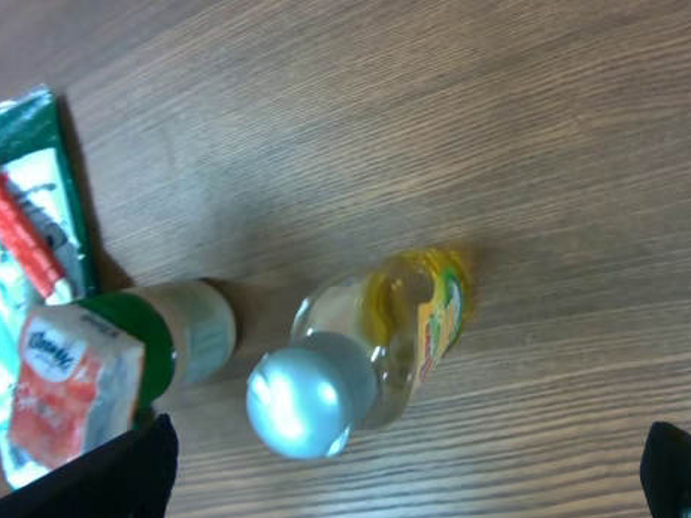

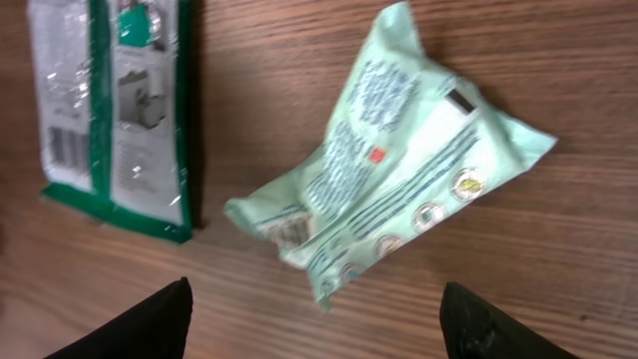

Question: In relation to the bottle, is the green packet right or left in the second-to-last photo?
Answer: left

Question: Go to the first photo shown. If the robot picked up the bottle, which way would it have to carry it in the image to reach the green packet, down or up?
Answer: up

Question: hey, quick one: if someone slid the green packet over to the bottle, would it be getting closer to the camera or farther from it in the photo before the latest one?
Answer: closer

